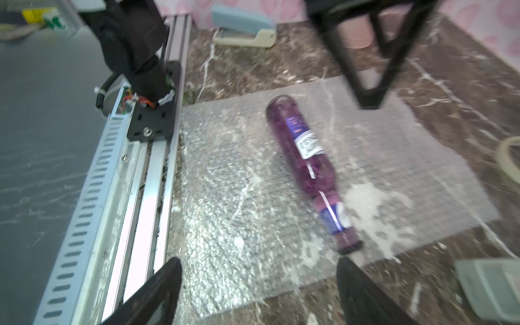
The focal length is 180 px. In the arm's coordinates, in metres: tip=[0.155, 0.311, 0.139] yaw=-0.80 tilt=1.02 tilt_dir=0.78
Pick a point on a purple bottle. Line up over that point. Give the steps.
Purple bottle: at (307, 159)
Spot straight below the gripper: (260, 276)
Offset right in the picture ≈ 0.058 m
Offset up in the picture ≈ 0.115 m
Picture right, in the arm's axes = (cos(yaw), sin(yaw)) = (cos(-0.80), sin(-0.80)) = (0.697, -0.717)
Picture up, in the arm's axes = (-sin(yaw), cos(yaw)) = (0.717, 0.697)
Move = offset right · picture right + offset up · picture up = 0.058 · (0.697, -0.717) + 0.115 · (0.717, 0.697) = (0.123, 0.039) m
Target = tip + move = (0.155, 0.311) + (0.123, 0.039) = (0.278, 0.350) m
Distance to move = √(0.123² + 0.039²) = 0.129 m
Lined up before moving (within 0.02 m)? 0.129 ≥ 0.02, so no
